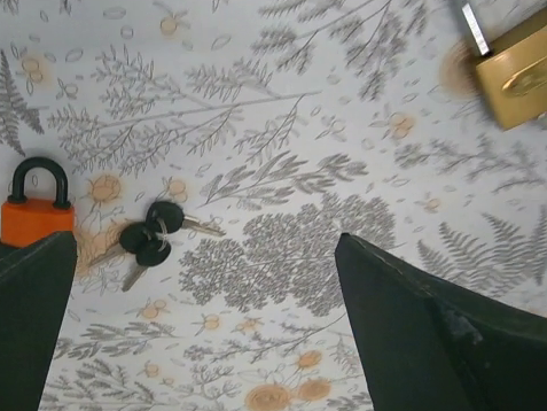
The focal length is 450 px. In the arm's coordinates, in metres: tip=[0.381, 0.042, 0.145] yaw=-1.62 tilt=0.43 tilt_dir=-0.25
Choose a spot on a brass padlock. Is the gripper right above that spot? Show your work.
Brass padlock: pixel (524, 70)
Going straight down, the gripper lands at: (188, 121)
Error right in the image: about 0.187 m
Error up in the image: about 0.032 m
Image right, in the arm's axes = (cos(yaw), sin(yaw)) = (cos(-1.62), sin(-1.62)) = (-0.049, -0.999)
Image up, in the arm's axes = (-sin(yaw), cos(yaw)) = (0.999, -0.049)
Move = error right * image right + error up * image up = 0.187 * (-0.049, -0.999) + 0.032 * (0.999, -0.049) = (0.023, -0.188) m
New position = tip + move = (0.381, 0.042) + (0.023, -0.188) = (0.404, -0.146) m
Distance to move = sqrt(0.023^2 + (-0.188)^2) = 0.189 m
Lined up (within 0.02 m)? 0.189 >= 0.02, so no
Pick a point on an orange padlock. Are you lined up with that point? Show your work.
Orange padlock: pixel (37, 209)
Going straight down, the gripper lands at: (188, 121)
Error right in the image: about -0.092 m
Error up in the image: about -0.048 m
Image right, in the arm's axes = (cos(yaw), sin(yaw)) = (cos(-1.62), sin(-1.62)) = (-0.049, -0.999)
Image up, in the arm's axes = (-sin(yaw), cos(yaw)) = (0.999, -0.049)
Move = error right * image right + error up * image up = -0.092 * (-0.049, -0.999) + (-0.048) * (0.999, -0.049) = (-0.043, 0.094) m
New position = tip + move = (0.381, 0.042) + (-0.043, 0.094) = (0.338, 0.136) m
Distance to move = sqrt((-0.043)^2 + 0.094^2) = 0.103 m
Lined up (within 0.02 m)? 0.103 >= 0.02, so no
